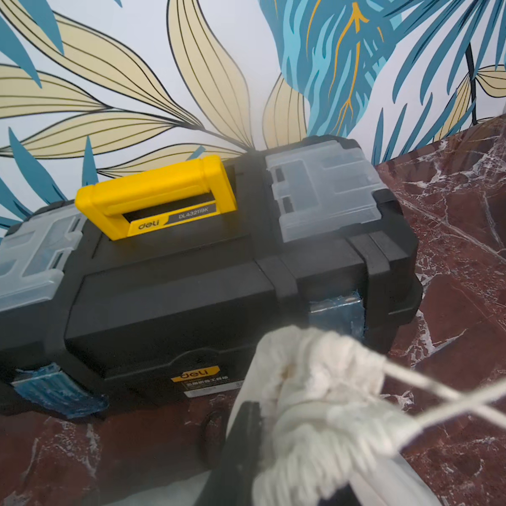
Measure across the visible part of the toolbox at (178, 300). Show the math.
True size ≈ 22.9 cm
Opposite edges: (148, 171), (201, 395)
Apparent size = √((201 - 148)² + (395 - 171)²) = 230 px
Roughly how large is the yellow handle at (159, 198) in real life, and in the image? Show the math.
True size ≈ 12.3 cm
Opposite edges: (86, 216), (229, 181)
Apparent size = √((229 - 86)² + (216 - 181)²) = 147 px
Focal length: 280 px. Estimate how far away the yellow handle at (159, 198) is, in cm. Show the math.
Distance = focal length · true size / apparent size = 280 · 12.3 / 147 = 23.4 cm
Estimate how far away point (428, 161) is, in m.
0.561
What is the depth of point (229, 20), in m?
0.371
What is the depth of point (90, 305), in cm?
22.3
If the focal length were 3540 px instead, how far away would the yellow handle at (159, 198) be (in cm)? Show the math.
Distance = focal length · true size / apparent size = 3540 · 12.3 / 147 = 296.2 cm
